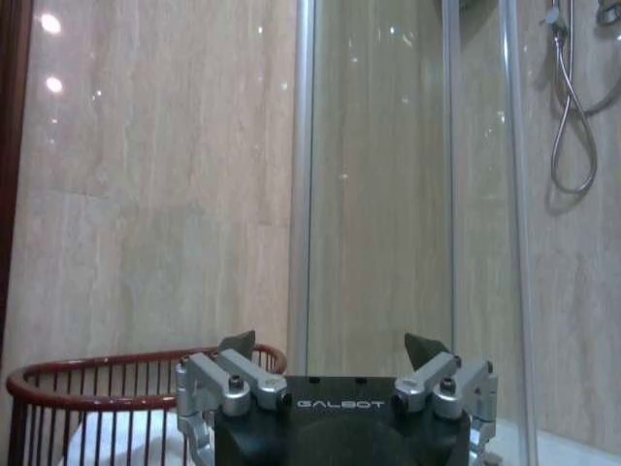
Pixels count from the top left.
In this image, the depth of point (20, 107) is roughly 0.465 m.
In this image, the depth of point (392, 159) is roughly 0.636 m.
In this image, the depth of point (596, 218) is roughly 1.012 m.
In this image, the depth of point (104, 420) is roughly 0.369 m.
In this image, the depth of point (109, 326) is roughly 0.527 m.
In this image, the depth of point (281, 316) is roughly 0.738 m.
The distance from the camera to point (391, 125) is 0.643 m.
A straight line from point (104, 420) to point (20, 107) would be 0.370 m long.
